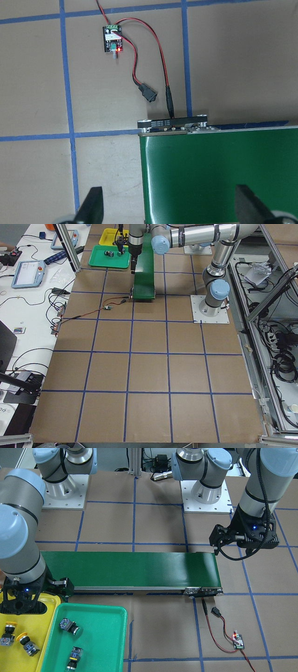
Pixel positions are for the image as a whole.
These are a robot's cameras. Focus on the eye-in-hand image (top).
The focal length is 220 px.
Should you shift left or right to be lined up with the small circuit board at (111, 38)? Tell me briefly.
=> The small circuit board at (111, 38)? left.
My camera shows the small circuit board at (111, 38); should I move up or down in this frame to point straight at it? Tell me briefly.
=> Looks like up.
